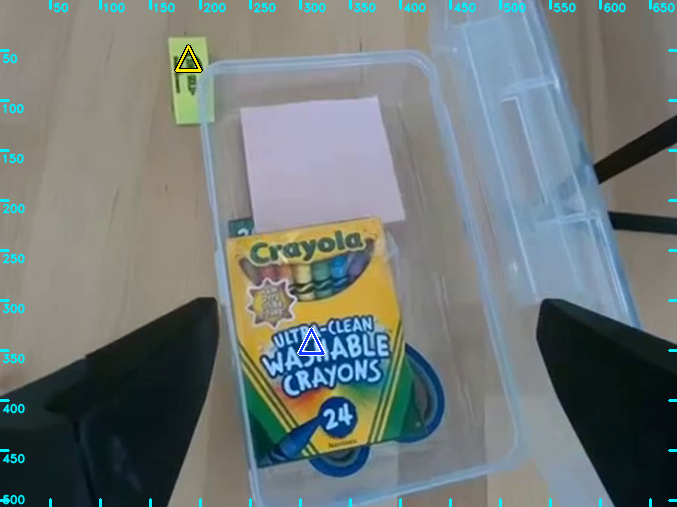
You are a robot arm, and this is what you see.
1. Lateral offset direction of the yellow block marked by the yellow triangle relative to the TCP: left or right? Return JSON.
{"estimate": "left"}
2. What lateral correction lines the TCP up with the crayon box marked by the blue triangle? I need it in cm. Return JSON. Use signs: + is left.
{"left_cm": 1.7}
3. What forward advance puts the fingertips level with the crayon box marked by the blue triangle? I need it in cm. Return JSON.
{"estimate_cm": 8.3}
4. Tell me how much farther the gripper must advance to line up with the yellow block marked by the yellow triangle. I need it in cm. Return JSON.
{"estimate_cm": 19.3}
